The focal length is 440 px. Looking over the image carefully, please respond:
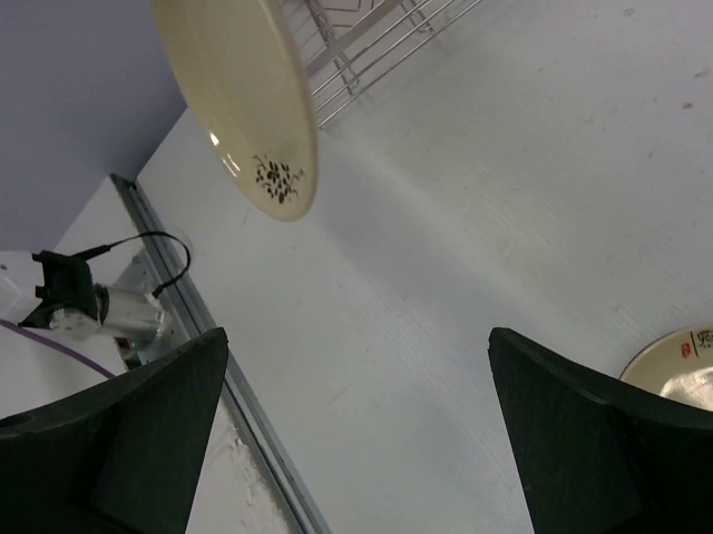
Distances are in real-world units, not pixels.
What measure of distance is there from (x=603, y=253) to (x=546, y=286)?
52mm

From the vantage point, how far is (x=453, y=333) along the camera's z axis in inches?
15.84

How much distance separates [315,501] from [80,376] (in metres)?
0.46

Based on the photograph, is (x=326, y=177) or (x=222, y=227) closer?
(x=326, y=177)

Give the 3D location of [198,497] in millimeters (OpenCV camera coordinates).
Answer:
(-188, 263, 500)

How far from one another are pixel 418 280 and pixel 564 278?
132mm

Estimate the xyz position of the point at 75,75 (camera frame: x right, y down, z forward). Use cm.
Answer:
(-41.4, -28.2, 62.5)

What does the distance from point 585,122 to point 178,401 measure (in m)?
0.40

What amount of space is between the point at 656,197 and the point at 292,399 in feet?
1.28

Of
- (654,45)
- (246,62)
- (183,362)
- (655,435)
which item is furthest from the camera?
(654,45)

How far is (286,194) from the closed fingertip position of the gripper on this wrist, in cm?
11.7

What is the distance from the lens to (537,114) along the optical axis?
16.10 inches

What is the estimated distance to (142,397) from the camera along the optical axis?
0.09 metres

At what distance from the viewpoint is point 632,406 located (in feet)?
0.26

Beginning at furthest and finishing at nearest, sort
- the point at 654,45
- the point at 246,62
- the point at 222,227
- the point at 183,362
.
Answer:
the point at 222,227
the point at 654,45
the point at 246,62
the point at 183,362

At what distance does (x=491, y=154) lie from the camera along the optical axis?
0.42 metres

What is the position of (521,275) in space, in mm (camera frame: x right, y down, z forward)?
(140, 5, 384)

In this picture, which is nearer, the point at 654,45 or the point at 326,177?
the point at 654,45

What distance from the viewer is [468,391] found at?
385 mm

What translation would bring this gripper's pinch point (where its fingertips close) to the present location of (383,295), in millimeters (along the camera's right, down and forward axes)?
(24, 2, 298)

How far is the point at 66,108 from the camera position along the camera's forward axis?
64.8 cm

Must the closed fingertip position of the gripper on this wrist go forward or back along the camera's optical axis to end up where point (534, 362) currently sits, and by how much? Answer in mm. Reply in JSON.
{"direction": "back", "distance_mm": 39}

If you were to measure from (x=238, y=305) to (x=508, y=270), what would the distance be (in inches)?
12.79

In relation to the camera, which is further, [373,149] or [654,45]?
[373,149]

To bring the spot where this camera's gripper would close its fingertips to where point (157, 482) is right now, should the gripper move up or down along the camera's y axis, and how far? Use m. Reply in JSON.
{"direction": "down", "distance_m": 0.024}

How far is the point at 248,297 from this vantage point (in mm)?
538

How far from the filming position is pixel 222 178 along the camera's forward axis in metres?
0.61
